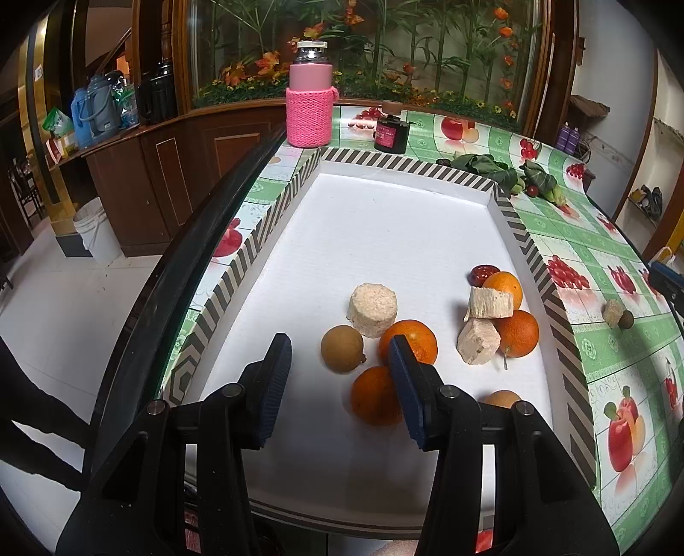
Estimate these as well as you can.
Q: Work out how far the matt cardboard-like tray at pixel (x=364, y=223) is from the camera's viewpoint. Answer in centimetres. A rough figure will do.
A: 22 cm
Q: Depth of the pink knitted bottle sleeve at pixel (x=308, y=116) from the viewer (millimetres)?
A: 332 mm
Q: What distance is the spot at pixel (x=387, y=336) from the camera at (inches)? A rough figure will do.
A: 5 in
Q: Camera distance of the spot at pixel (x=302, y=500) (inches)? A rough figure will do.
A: 3 in
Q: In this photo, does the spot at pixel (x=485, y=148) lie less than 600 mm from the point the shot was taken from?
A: yes
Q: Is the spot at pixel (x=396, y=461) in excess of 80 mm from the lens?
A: yes
